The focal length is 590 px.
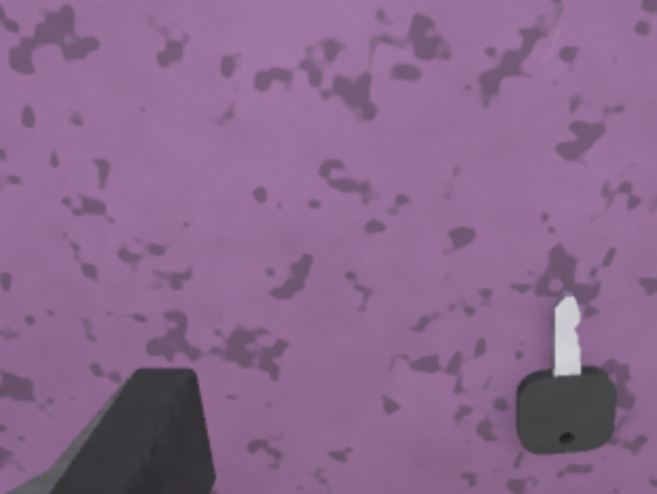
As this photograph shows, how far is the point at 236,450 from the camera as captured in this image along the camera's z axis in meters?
0.169

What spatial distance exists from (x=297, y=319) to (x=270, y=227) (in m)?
0.025

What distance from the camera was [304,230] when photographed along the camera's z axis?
14.0 centimetres

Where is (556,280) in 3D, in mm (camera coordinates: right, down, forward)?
(56, 8, 141)

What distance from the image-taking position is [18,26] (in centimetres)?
12.7

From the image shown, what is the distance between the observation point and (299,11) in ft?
0.396

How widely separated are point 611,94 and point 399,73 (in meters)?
0.046

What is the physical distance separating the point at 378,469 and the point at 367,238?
0.071 metres

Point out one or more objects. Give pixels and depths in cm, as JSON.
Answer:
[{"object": "key", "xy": [564, 395], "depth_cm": 15.0}]

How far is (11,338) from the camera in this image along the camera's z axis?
158 mm

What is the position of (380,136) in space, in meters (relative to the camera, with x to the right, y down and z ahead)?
(0.012, -0.024, 0.130)

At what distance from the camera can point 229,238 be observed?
5.62 inches

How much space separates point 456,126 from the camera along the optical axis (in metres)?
0.127

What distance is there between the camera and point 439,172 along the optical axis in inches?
5.20
